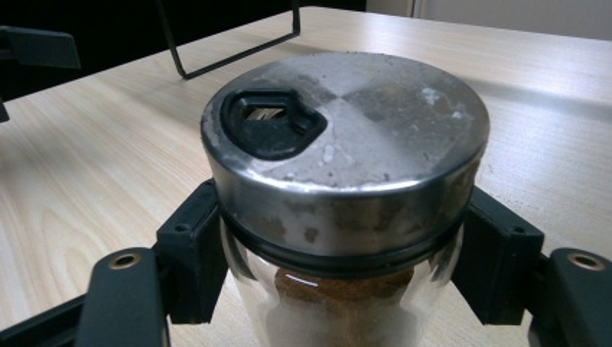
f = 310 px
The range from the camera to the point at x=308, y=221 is 4.0 centimeters.
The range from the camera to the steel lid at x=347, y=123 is 4.6 centimeters.
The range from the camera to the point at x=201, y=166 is 23.0 centimeters.
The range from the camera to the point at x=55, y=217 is 19.9 centimeters.
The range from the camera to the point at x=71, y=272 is 16.5 centimeters.
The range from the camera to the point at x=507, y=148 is 22.3 centimeters.
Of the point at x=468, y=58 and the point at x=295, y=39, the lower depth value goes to the point at x=468, y=58.
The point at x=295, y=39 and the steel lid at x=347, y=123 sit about 44.9 centimeters from each other.
